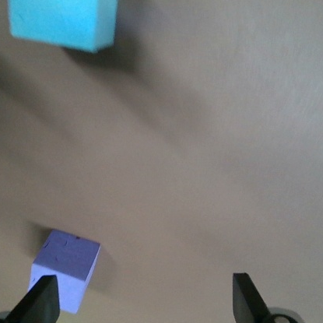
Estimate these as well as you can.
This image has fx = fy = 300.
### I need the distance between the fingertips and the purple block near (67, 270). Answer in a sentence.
The purple block near (67, 270) lies roughly 189 mm from the fingertips.

